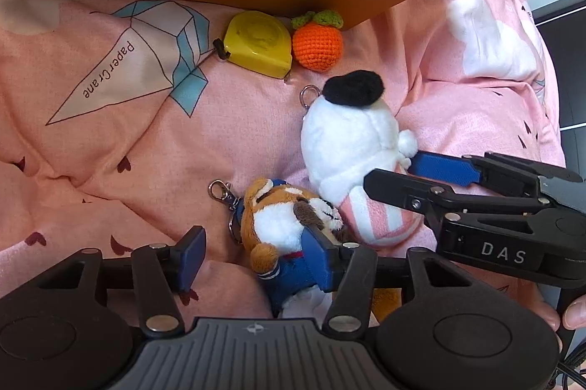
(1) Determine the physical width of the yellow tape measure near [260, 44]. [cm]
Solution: Approximately 5.4 cm.
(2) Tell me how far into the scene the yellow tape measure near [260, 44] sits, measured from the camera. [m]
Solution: It's roughly 0.224 m from the lens.
